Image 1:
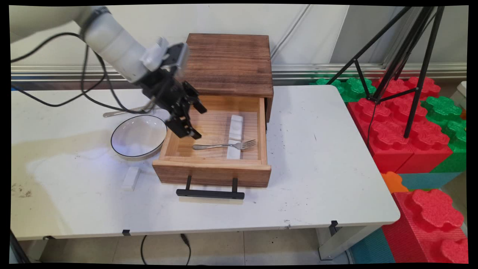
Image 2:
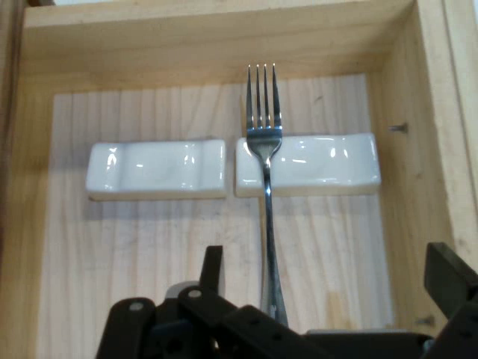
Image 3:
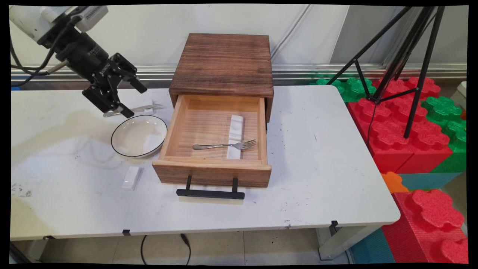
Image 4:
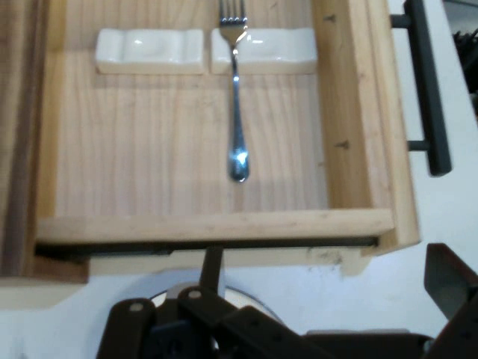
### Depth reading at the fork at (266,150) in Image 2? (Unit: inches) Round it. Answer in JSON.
{"estimate_in": 13}

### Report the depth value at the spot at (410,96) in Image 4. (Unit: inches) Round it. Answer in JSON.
{"estimate_in": 18}

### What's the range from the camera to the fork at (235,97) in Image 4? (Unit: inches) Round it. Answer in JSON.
{"estimate_in": 18}

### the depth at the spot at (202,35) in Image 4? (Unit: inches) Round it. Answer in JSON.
{"estimate_in": 18}

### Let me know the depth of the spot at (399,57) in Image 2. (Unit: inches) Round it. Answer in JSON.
{"estimate_in": 12}

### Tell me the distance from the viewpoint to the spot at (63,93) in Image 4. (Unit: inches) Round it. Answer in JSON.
{"estimate_in": 18}

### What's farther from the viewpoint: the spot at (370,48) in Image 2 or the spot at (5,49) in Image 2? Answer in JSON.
{"estimate": "spot at (370,48) in Image 2"}

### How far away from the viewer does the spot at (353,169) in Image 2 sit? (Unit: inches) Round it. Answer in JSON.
{"estimate_in": 13}

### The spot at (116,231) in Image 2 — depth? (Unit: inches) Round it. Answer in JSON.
{"estimate_in": 14}

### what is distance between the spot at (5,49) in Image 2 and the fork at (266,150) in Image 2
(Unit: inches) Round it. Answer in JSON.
{"estimate_in": 7}

